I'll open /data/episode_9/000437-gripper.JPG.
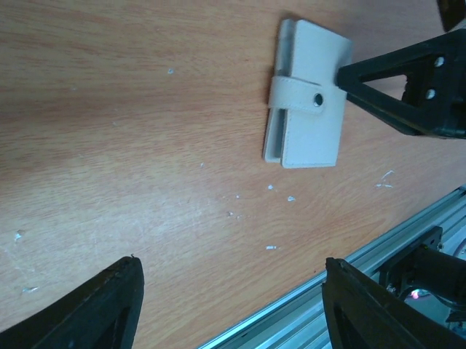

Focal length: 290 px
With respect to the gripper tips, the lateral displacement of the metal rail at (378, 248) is 19.7 centimeters to the right.
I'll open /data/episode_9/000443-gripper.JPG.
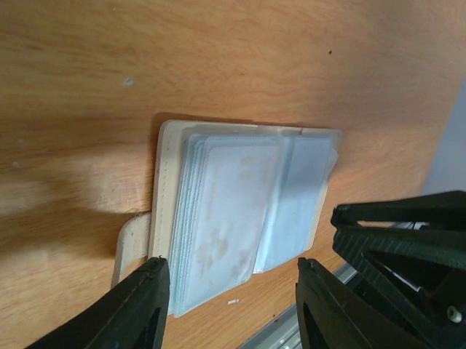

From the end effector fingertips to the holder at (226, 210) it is 5.4 centimeters.
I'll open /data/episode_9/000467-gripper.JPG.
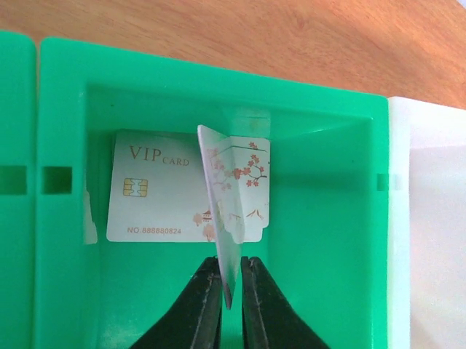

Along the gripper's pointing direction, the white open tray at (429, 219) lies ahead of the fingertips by 10.1 centimeters.
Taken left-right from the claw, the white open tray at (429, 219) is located 14.3 centimeters to the right.
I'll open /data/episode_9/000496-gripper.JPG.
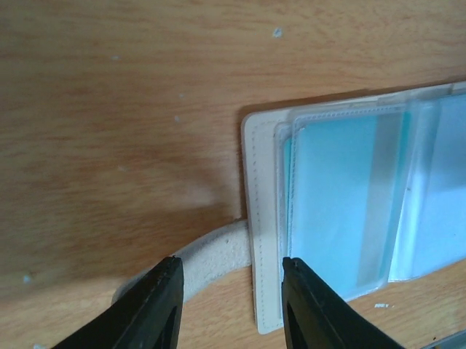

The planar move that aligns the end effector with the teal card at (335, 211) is 4.3 centimeters to the right and 0.4 centimeters up.
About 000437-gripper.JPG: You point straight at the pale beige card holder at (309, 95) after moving 5.6 centimeters to the right and 3.1 centimeters up.
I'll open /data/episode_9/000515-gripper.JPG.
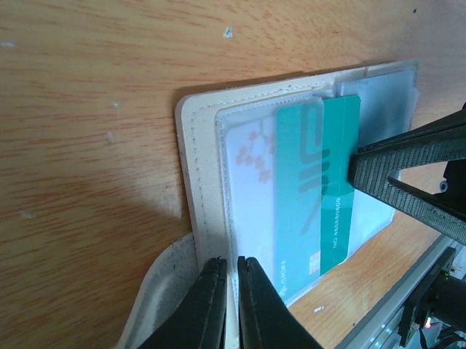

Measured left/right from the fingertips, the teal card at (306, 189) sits 3.0 centimeters to the right.
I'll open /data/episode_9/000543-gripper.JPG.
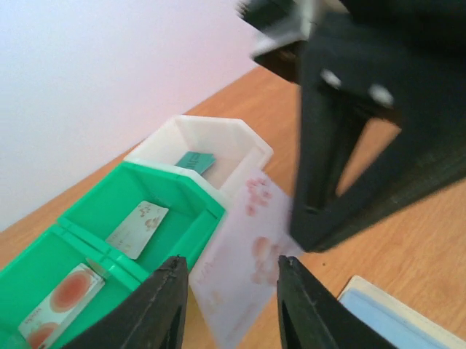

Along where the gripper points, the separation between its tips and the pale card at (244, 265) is 3.3 centimeters.
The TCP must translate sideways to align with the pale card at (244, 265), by 0.5 centimeters to the right.
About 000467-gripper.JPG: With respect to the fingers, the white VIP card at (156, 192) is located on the left.
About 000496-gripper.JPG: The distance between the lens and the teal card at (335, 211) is 12.1 centimeters.
